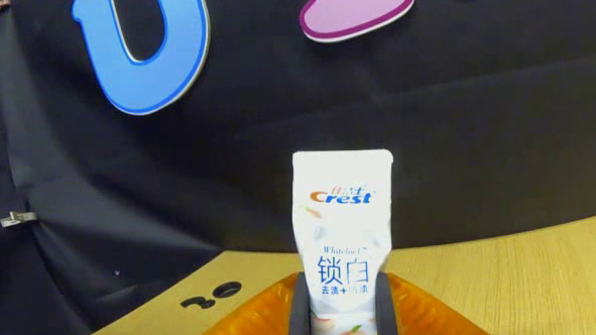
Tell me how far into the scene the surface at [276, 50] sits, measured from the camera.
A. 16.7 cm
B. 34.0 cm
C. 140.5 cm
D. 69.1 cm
B.
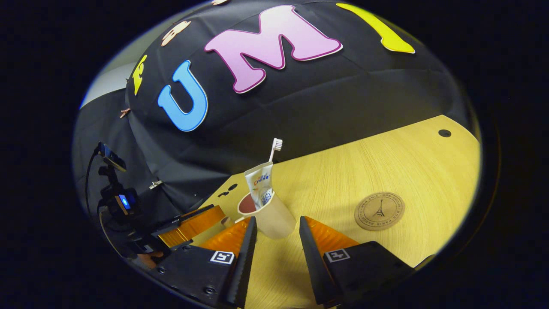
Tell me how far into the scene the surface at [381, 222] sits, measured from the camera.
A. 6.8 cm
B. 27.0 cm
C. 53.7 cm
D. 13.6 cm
D.
